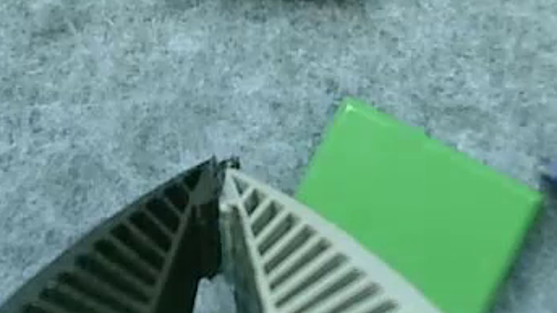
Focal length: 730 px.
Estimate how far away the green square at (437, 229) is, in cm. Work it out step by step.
True size ≈ 3.5 cm
Opposite edges: (309, 162), (510, 267)
Size in pixels = sqrt((510 - 309)^2 + (267 - 162)^2) = 227 px
Distance from the camera = focal length * true size / size in pixels = 730 * 3.5 / 227 = 11.3 cm
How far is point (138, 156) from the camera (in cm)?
13.7
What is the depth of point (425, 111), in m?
0.128
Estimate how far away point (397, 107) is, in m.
0.129
